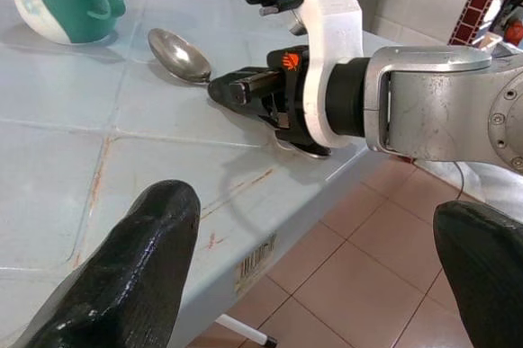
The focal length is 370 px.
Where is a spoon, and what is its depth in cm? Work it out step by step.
Position in the image: (178, 53)
Opposite edges: (168, 70), (188, 43)
Apparent size = √((188 - 168)² + (70 - 43)²) = 34 px
Actual size ≈ 3.0 cm
Depth = focal length × actual size / apparent size = 370 × 3.0 / 34 = 32.6 cm
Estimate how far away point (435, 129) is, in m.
0.185
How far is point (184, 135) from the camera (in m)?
0.252
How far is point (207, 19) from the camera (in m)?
0.435
